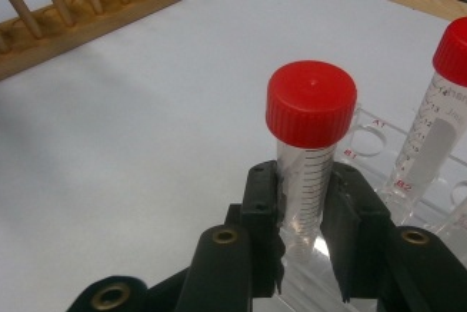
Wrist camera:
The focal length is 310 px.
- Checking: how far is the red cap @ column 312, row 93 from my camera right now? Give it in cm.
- 5.8 cm.
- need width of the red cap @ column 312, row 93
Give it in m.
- 0.016 m.
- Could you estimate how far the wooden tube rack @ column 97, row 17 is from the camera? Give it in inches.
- 12.1 in.
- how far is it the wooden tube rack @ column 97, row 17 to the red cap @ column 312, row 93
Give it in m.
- 0.338 m.
